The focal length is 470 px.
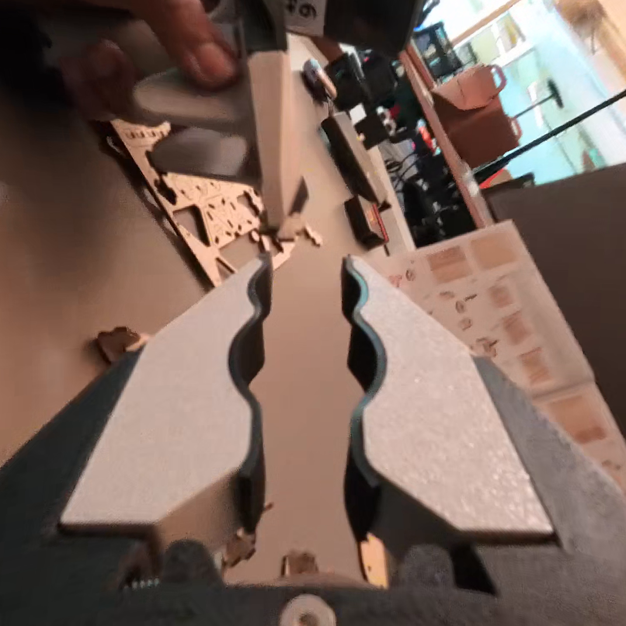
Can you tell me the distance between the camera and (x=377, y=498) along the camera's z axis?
0.238 feet

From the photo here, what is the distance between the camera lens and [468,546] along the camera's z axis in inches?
2.50

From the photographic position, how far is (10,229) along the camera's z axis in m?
0.179

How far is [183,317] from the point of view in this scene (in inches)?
4.06

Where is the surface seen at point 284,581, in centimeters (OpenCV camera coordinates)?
(-1.4, 12.7, 22.6)

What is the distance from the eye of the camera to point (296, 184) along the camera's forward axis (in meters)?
0.171

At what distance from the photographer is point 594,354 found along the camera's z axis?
1.397 ft

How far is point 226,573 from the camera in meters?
0.202

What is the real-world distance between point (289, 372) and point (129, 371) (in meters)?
0.222

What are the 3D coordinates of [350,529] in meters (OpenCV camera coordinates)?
(0.022, 0.133, 0.293)

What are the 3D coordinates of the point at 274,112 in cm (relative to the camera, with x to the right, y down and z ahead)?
(-1.4, -7.2, 16.6)

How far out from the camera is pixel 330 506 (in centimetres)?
28.6

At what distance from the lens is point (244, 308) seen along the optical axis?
0.107 m
